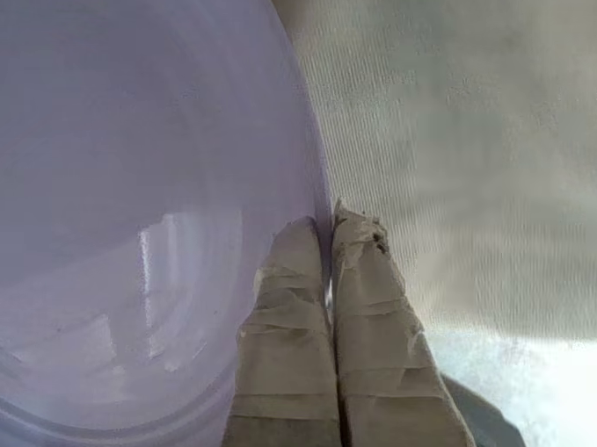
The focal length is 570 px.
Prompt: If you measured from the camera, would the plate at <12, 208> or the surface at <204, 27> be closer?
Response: surface at <204, 27>

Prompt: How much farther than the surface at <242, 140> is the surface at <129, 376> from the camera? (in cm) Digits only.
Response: 2.8

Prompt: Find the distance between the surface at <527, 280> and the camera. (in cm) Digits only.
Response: 60.4

